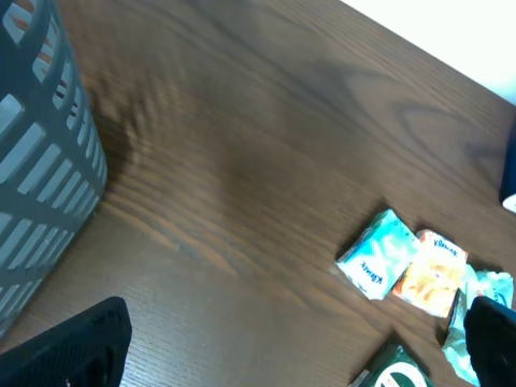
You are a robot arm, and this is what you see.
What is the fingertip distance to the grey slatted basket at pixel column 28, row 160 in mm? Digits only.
147
